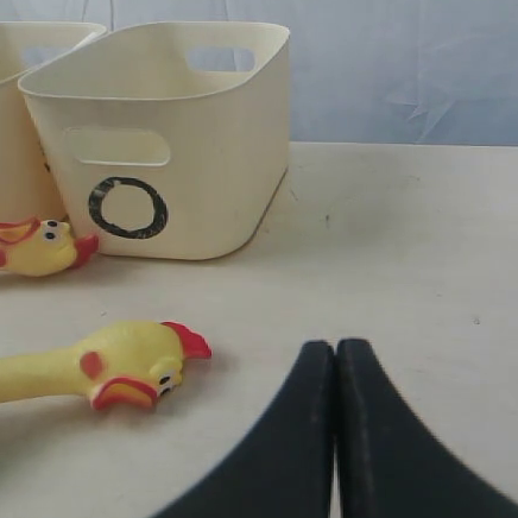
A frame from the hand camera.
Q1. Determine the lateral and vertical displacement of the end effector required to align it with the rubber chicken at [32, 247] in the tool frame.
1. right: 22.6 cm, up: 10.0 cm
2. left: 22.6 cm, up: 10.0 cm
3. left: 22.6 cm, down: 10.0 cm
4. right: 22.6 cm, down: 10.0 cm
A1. 3.

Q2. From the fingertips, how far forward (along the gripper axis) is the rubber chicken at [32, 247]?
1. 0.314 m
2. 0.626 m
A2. 1.

